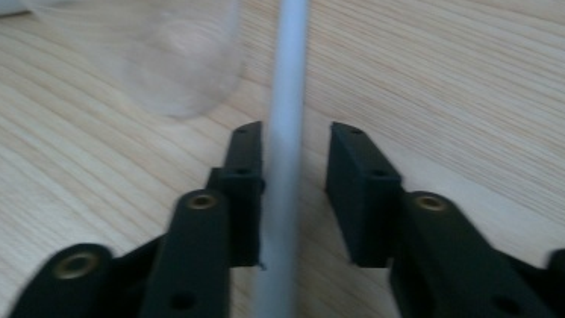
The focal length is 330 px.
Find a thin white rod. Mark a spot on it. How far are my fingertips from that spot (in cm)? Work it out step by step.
Where the fingertips would meet: at (289, 155), depth ≈ 11.2 cm
Thin white rod: at (287, 106), depth ≈ 11.3 cm
Forward = object depth - fingertip depth = 11.3 - 11.2 = 0.1 cm
Right of the fingertips ≈ -0.1 cm
Down from the fingertips ≈ -1.6 cm
Total distance = sqrt(forward^2 + right^2 + down^2) = sqrt(0.1^2 + (-0.1)^2 + (-1.6)^2) = 1.6 cm
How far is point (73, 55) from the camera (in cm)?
14.1
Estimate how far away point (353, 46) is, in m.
0.138
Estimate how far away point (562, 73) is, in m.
0.130
